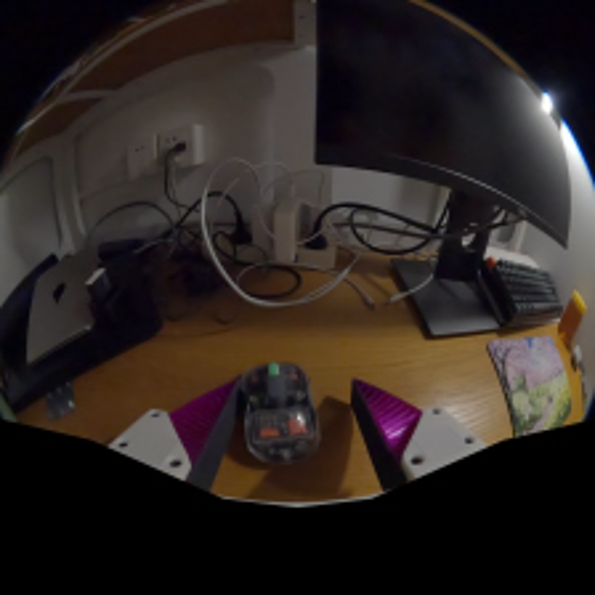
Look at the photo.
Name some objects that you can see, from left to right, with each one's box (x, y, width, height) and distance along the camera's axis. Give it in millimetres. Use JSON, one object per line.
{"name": "white wall socket", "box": [128, 135, 29, 46], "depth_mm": 313}
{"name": "white wall socket", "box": [159, 125, 46, 42], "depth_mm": 314}
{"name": "white cable", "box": [236, 263, 139, 45], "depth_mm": 340}

